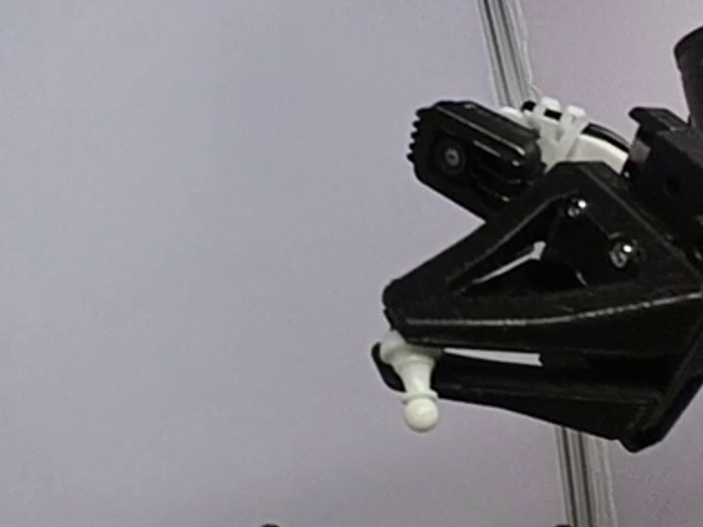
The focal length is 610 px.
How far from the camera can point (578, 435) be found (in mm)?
763

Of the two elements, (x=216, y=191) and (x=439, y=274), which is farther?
(x=216, y=191)

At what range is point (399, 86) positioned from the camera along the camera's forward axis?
2.485ft

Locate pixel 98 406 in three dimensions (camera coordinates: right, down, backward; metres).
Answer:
(-0.239, 0.134, -0.533)

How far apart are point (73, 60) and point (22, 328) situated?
27.4cm

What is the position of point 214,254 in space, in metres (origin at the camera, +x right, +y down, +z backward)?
(-0.139, -0.009, -0.612)

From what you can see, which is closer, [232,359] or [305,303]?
[232,359]

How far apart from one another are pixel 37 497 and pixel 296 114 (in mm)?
486

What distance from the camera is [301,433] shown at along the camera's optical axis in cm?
61.9

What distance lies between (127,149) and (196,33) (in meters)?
0.159

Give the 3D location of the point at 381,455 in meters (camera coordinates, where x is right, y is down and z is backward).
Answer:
(0.031, 0.213, -0.656)

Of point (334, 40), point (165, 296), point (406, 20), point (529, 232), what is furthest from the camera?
point (406, 20)

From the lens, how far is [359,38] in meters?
0.741

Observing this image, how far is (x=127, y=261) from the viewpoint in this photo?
1.870 ft

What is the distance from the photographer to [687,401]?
0.555 feet

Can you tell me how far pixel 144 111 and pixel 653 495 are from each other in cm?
75.6

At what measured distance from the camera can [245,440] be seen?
23.26 inches

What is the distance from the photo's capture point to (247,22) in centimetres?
67.1

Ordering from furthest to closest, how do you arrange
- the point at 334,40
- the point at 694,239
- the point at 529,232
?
the point at 334,40 → the point at 529,232 → the point at 694,239

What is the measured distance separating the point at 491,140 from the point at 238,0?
0.553m

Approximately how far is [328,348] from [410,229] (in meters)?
0.180

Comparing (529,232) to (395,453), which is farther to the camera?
(395,453)

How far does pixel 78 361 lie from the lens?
531 mm
